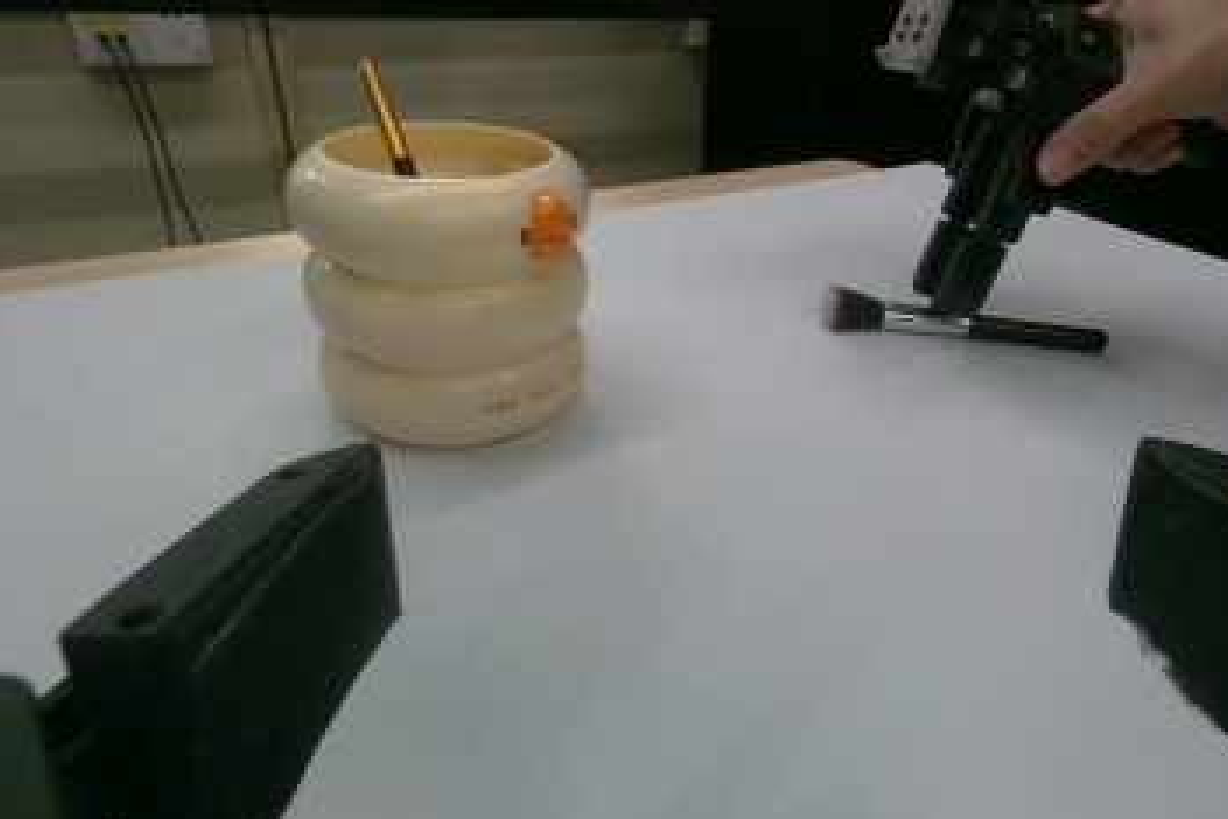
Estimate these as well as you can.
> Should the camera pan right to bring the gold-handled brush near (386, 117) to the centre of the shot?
no
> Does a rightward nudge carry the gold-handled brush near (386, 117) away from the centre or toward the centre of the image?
toward the centre
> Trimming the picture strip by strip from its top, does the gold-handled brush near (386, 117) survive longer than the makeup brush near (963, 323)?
no
